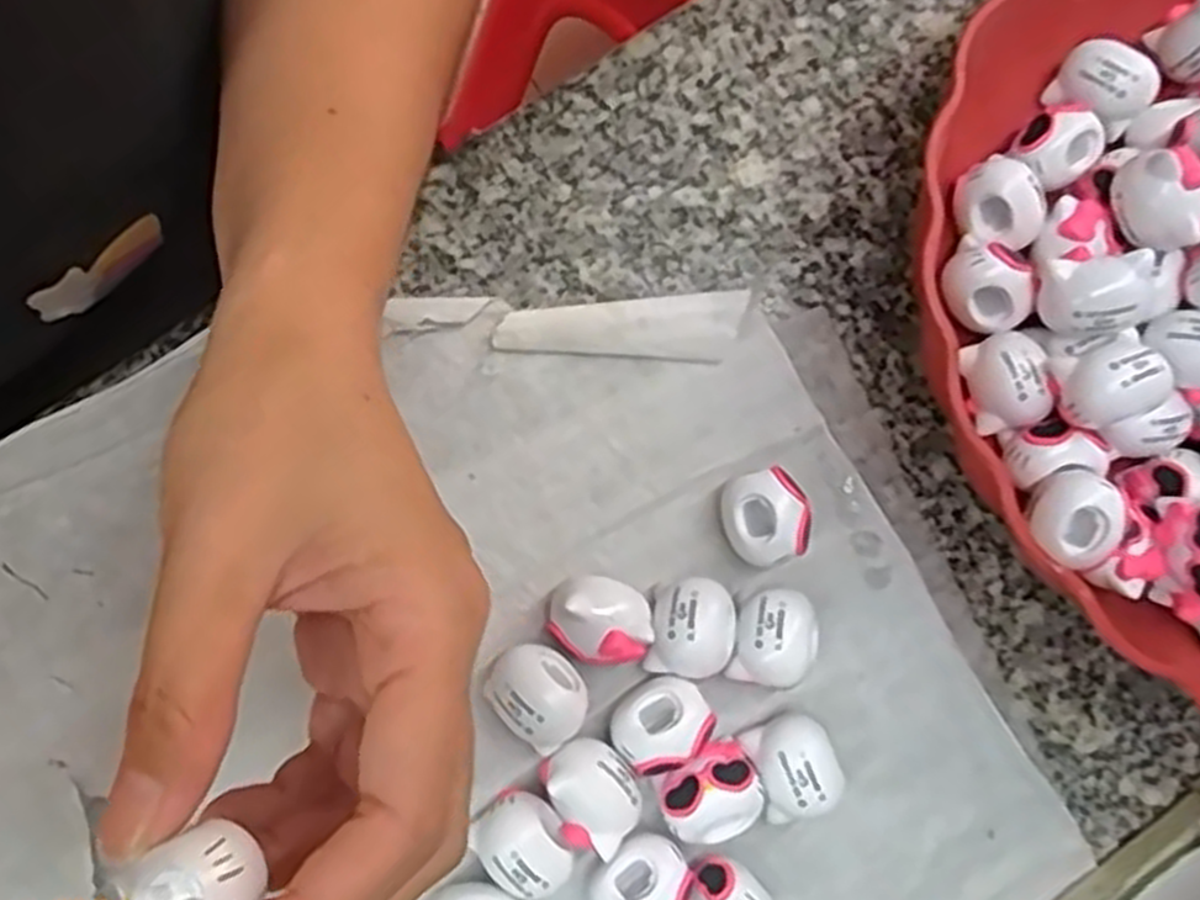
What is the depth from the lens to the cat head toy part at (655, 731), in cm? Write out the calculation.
Opposite edges: (618, 752), (703, 696)
Actual size across the line of sight ≈ 2.6 cm
Size in pixels = √((703 − 618)² + (752 − 696)²) = 102 px
Focal length ≈ 970 px
Depth = focal length × actual size ÷ size in pixels = 970 × 2.6 ÷ 102 = 24.7 cm
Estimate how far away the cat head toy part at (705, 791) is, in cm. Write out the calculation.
Opposite edges: (667, 827), (755, 767)
Actual size across the line of sight ≈ 2.7 cm
Size in pixels = √((755 − 667)² + (827 − 767)²) = 107 px
Depth = focal length × actual size ÷ size in pixels = 970 × 2.7 ÷ 107 = 24.5 cm
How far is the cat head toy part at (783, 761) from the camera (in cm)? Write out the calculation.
Opposite edges: (775, 716), (814, 817)
Actual size across the line of sight ≈ 2.8 cm
Size in pixels = √((814 − 775)² + (817 − 716)²) = 108 px
Depth = focal length × actual size ÷ size in pixels = 970 × 2.8 ÷ 108 = 25.1 cm
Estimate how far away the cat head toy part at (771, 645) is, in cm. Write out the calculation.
Opposite edges: (773, 588), (773, 688)
Actual size across the line of sight ≈ 2.6 cm
Size in pixels = 688 − 588 = 100 px
Depth = focal length × actual size ÷ size in pixels = 970 × 2.6 ÷ 100 = 25.2 cm
